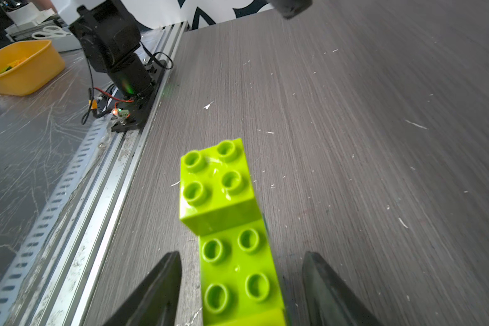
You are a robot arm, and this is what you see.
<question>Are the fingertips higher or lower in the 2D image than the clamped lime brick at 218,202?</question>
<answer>lower</answer>
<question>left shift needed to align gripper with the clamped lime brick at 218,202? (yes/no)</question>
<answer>yes</answer>
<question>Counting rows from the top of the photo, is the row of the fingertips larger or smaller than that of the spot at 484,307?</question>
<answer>smaller</answer>
